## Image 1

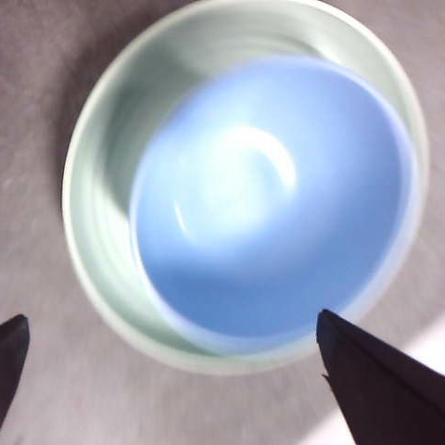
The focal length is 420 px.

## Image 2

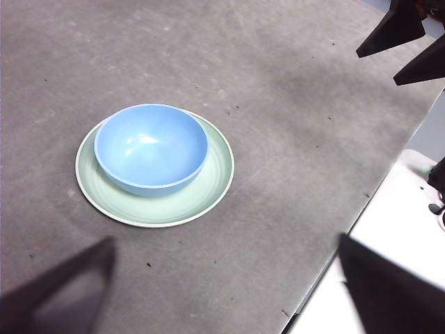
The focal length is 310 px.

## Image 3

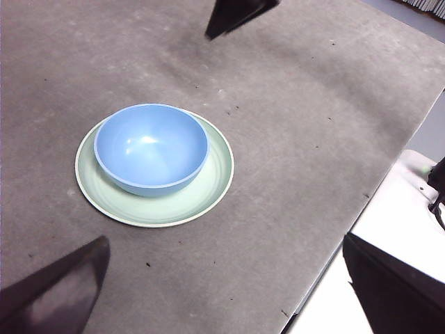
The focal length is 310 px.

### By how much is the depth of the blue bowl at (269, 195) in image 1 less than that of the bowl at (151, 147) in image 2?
20.3 cm

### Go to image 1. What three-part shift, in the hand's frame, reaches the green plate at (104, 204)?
3.7 cm left; 0.4 cm up; 10.1 cm forward

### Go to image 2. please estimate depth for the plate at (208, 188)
41.7 cm

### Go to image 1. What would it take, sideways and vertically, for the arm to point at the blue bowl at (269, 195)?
5.3 cm right; 0.2 cm up

